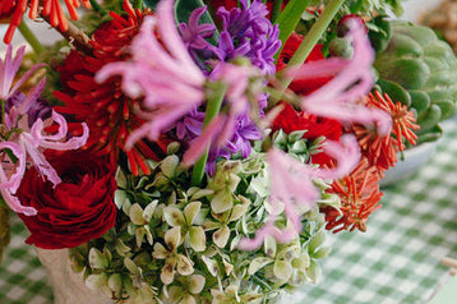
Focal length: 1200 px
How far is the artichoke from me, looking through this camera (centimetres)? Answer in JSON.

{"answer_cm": 89.2}

